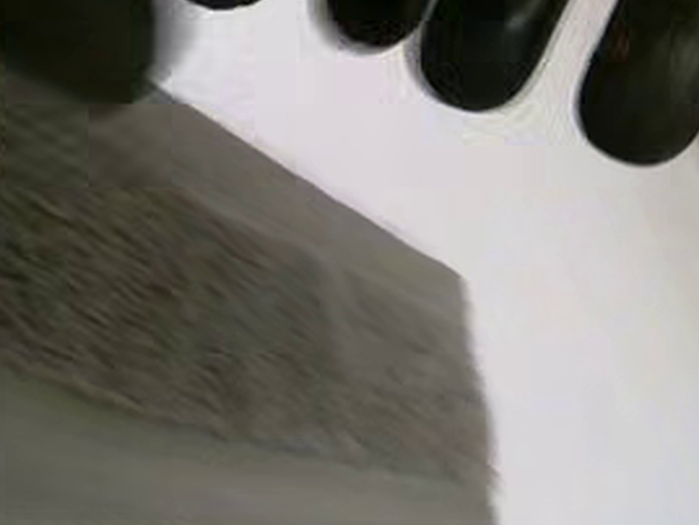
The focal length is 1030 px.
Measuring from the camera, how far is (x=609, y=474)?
39.2 centimetres

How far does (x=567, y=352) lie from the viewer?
410 mm

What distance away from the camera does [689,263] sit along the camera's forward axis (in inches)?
22.96

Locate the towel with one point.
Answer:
[105,484]

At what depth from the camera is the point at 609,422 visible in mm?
412

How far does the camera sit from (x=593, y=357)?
429mm

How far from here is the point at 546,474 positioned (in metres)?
0.357

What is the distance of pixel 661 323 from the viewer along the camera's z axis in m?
0.505

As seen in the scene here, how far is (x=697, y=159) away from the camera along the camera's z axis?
68.8 cm
